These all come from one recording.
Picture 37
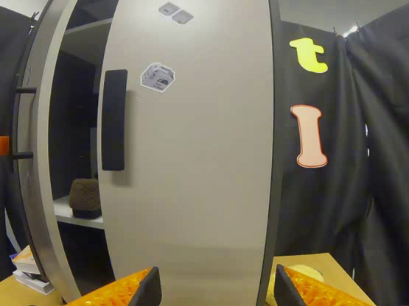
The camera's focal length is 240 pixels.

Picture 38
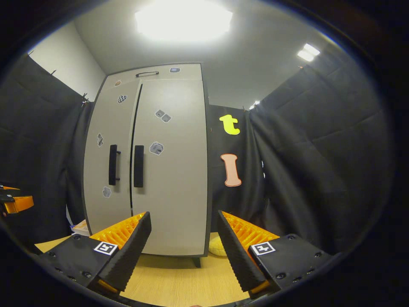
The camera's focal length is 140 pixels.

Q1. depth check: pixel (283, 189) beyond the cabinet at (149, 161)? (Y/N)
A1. Y

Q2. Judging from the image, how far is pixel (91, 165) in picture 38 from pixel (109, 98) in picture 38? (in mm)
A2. 370 mm

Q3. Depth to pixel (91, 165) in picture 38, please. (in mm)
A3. 412 mm

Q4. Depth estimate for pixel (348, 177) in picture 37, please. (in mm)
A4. 992 mm

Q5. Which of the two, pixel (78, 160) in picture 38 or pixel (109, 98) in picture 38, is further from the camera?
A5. Pixel (78, 160) in picture 38

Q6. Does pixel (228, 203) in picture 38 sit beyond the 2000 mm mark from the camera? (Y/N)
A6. N

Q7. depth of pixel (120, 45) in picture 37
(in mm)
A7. 322 mm

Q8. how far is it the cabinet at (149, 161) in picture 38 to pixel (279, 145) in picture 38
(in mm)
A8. 1018 mm

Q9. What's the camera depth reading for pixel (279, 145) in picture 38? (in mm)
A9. 1028 mm

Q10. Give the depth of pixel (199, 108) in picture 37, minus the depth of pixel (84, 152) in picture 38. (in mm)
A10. -74 mm

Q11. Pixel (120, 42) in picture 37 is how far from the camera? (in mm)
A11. 321 mm

